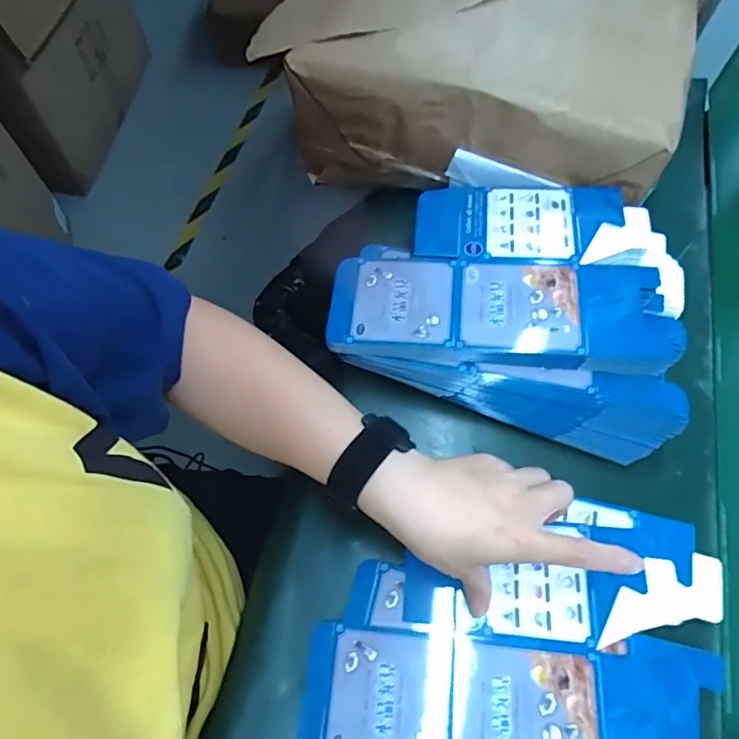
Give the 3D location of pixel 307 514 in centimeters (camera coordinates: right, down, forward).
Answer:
(-4.7, 11.0, 39.7)

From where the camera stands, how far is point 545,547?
30.5cm

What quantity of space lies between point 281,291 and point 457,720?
0.53m

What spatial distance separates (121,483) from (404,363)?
21.6cm

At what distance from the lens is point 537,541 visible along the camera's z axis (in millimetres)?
305

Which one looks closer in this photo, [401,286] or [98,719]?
[98,719]

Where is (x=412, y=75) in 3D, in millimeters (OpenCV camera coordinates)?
(34, -235, 418)

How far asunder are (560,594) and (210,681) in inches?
10.12

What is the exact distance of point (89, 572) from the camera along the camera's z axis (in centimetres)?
21.4

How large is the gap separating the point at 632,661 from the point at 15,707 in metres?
0.33

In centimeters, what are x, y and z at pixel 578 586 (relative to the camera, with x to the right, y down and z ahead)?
(14.1, 14.7, 35.5)

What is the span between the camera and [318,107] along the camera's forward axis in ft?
1.49

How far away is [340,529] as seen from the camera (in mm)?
386

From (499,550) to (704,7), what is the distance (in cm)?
55.6

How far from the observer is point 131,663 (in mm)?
219

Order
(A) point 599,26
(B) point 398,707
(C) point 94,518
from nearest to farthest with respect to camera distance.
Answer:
(C) point 94,518 < (B) point 398,707 < (A) point 599,26

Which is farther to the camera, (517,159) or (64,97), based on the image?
(64,97)

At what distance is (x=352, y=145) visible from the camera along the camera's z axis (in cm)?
47.6

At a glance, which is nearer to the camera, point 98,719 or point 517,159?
point 98,719

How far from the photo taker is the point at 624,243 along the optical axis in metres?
0.41

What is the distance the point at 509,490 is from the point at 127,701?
0.714ft

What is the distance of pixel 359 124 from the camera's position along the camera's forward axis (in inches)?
17.97

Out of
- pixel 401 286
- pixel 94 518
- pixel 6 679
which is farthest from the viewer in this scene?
pixel 401 286
